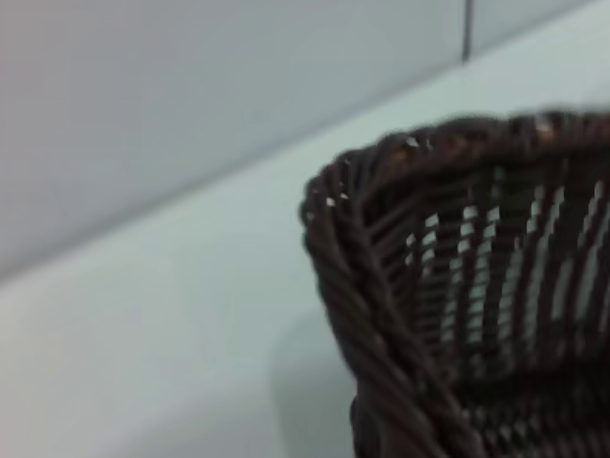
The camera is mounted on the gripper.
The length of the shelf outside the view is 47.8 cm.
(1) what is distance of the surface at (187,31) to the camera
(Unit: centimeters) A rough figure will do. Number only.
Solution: 45
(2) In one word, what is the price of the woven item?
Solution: Unknown
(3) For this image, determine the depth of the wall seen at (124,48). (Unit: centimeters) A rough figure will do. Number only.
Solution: 44
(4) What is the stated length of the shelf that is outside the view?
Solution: The stated length of the shelf is 47.8 cm.
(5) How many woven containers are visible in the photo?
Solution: There is one woven container visible.
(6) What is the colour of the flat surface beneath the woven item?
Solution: White, with a pale greenish tint
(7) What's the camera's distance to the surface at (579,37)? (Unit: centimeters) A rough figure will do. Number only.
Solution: 57
